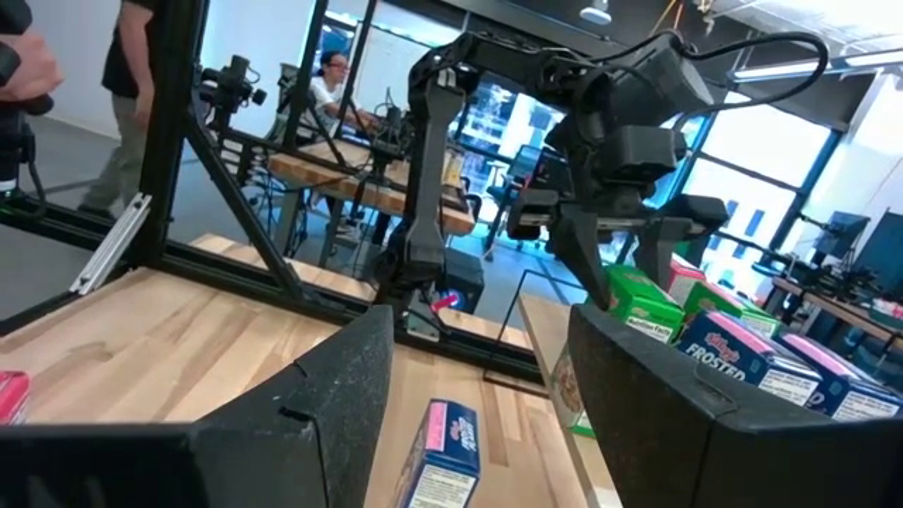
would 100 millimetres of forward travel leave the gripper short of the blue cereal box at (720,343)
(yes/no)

Yes.

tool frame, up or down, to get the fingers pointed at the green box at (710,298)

Down.

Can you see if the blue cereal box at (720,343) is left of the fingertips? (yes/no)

No.

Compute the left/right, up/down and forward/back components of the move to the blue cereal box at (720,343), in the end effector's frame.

Right 17.8 centimetres, down 11.7 centimetres, forward 17.7 centimetres.

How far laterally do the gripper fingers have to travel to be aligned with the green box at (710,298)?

Right 24.2 centimetres.

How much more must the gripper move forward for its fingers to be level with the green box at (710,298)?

Approximately 30.1 centimetres.

